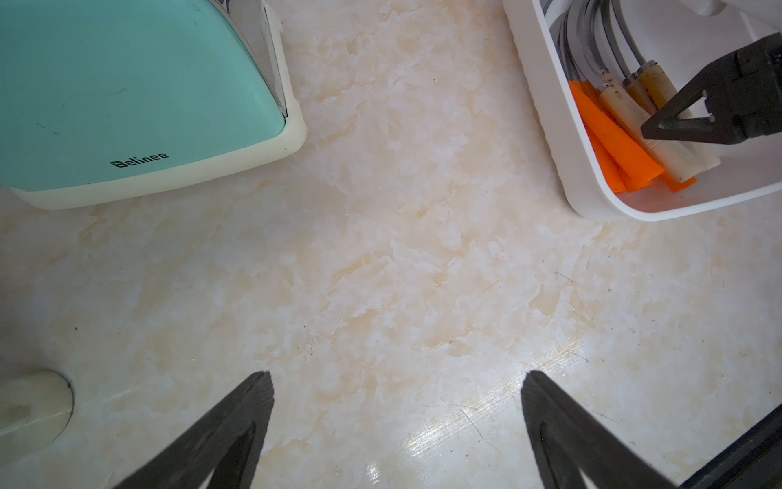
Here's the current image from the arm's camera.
<question>The mint-green toaster at <148, 100>: left or right of the hand? Reply in plain English.</question>
<answer>The mint-green toaster at <148, 100> lies to the gripper's left.</answer>
<question>Along the tool's pointing axis, how far past the tip is the mint-green toaster at <148, 100>? Measure in cm. A rough figure will do. Reply in plain English.</question>
<answer>The forward distance from the fingertips along the gripper's axis to the mint-green toaster at <148, 100> is 15 cm.</answer>
<question>Which way, up or down in its own camera frame, should the end effector shift to point directly at the mint-green toaster at <148, 100>? Reply in plain English.</question>
<answer>In the wrist camera frame, the gripper points at the mint-green toaster at <148, 100> by going up.</answer>
